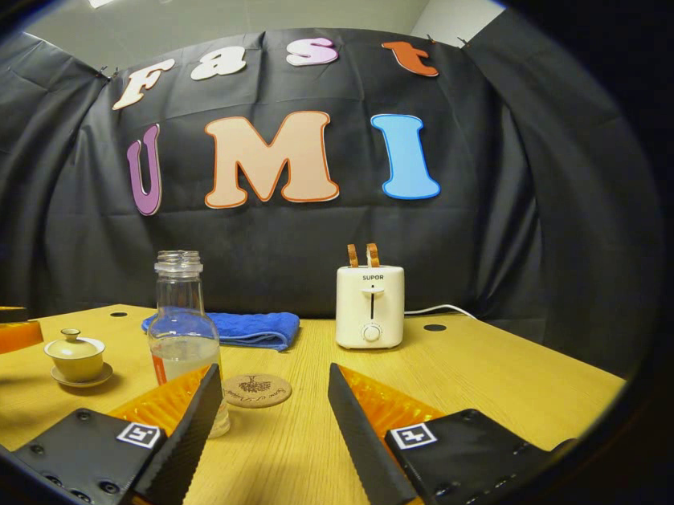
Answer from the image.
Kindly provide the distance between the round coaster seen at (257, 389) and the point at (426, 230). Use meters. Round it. 0.57 m
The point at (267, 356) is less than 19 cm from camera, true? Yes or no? no
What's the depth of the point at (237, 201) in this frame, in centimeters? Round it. 67 cm
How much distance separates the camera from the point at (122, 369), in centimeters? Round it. 24 cm
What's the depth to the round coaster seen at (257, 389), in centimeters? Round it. 26 cm
